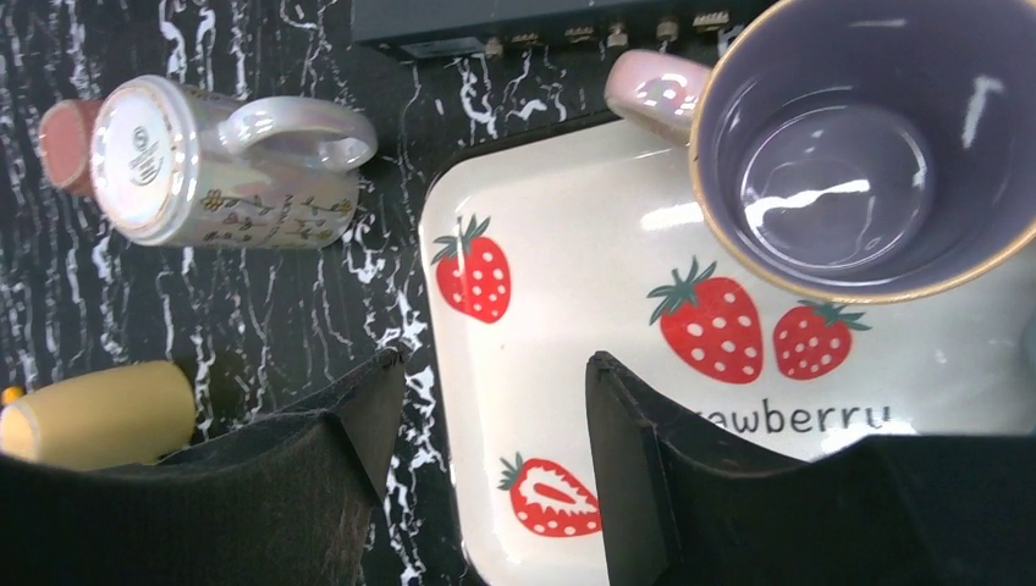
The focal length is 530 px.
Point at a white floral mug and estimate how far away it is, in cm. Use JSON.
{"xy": [221, 171], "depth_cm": 26.4}
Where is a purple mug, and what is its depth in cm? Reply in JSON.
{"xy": [854, 125], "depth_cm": 22.1}
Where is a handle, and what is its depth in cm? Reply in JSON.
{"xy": [271, 116], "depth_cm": 25.8}
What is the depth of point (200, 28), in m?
0.411
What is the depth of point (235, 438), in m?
0.085
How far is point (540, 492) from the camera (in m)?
0.308
